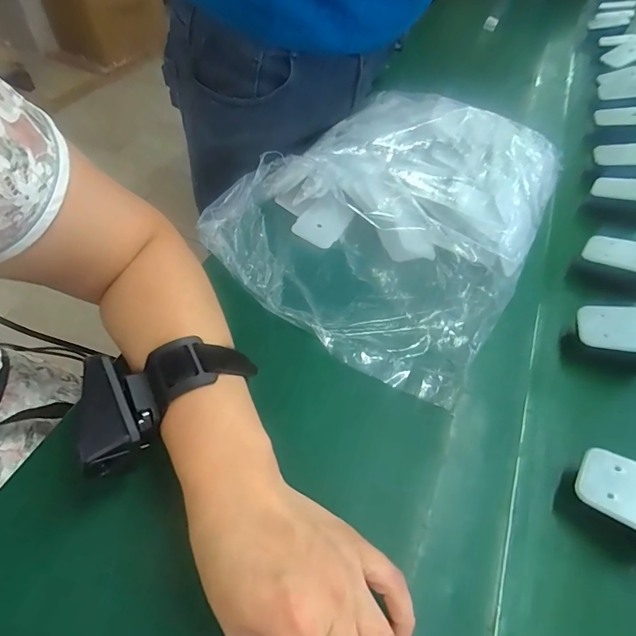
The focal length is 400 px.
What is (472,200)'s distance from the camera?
0.36 meters

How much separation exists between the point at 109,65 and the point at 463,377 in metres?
2.03

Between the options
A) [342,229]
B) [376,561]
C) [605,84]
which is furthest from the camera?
[605,84]

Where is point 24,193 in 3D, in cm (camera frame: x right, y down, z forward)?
(-13.9, -5.9, 18.9)

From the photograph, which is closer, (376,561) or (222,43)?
(376,561)

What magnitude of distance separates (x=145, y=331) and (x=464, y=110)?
1.198 feet

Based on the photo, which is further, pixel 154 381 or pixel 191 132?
pixel 191 132

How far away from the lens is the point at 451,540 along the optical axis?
0.24 metres

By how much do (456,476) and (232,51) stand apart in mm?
432

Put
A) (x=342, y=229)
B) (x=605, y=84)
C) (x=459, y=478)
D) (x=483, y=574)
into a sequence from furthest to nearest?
(x=605, y=84) > (x=342, y=229) > (x=459, y=478) > (x=483, y=574)

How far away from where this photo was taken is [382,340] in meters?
0.32

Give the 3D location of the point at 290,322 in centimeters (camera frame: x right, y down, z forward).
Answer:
(-2.3, 0.4, 32.8)

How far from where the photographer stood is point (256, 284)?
336 millimetres

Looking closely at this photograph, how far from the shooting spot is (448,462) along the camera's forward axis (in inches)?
10.56

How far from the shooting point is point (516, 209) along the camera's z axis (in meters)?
0.36

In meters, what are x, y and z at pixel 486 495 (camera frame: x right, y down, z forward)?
(0.109, 0.115, 0.258)

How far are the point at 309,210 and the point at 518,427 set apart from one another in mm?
268

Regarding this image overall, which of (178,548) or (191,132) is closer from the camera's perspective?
(178,548)

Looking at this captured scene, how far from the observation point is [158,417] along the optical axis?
230 millimetres

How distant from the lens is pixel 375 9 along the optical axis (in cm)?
41.0

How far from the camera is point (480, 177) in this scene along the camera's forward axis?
382 mm

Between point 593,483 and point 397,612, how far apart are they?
14.8cm

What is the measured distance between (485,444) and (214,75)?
432 mm
